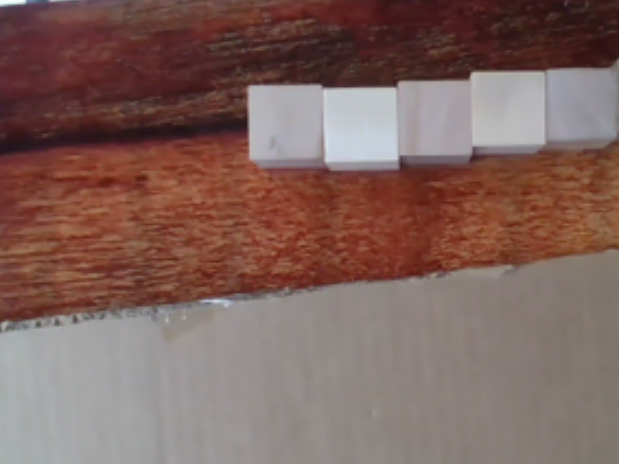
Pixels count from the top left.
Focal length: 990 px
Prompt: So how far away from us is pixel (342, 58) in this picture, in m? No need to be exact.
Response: 0.43 metres from the camera.

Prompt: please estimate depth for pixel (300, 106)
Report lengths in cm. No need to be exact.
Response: It's roughly 40 centimetres from the lens.

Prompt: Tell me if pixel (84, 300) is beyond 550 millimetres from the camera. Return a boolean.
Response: False

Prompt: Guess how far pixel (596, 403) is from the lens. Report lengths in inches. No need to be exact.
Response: Roughly 16 inches.

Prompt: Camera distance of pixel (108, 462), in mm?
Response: It's 421 millimetres away.

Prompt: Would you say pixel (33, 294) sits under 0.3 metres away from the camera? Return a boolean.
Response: False

